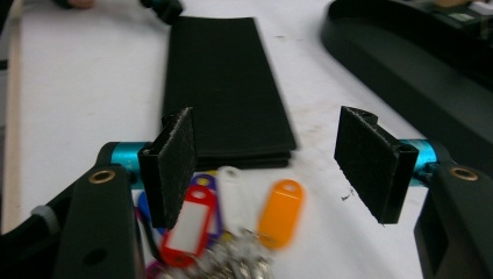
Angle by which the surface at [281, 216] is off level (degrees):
2
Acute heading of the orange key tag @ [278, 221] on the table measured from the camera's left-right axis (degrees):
69
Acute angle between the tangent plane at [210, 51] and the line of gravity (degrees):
88
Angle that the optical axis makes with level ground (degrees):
50
